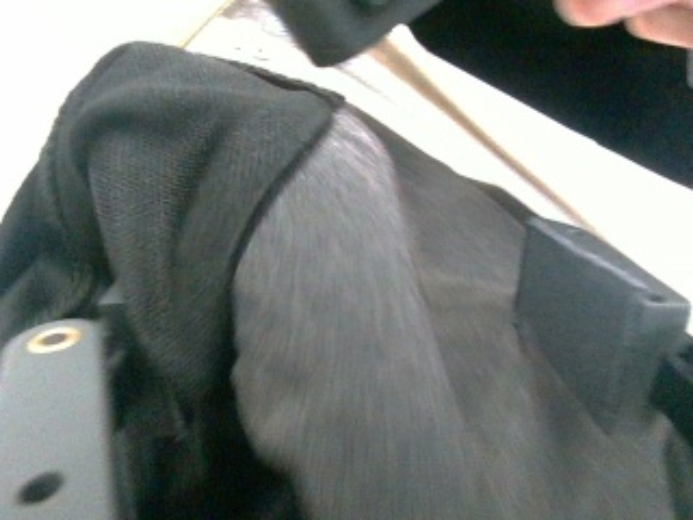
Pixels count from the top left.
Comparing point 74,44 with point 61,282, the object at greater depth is point 74,44.
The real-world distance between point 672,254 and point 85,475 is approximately 36.2 cm.
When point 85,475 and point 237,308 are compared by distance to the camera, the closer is point 85,475.
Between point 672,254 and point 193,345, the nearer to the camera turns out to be point 193,345.
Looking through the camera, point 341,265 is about 8.8 cm away.
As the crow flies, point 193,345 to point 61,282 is 3.6 cm.
